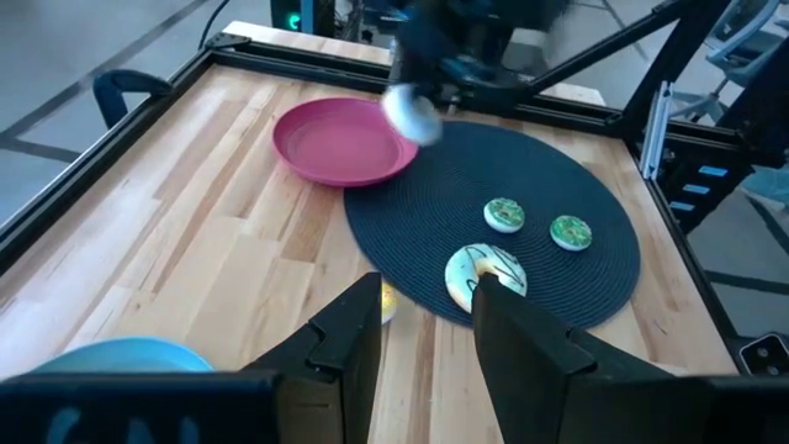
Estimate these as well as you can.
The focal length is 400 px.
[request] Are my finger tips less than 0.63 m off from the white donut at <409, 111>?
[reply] yes
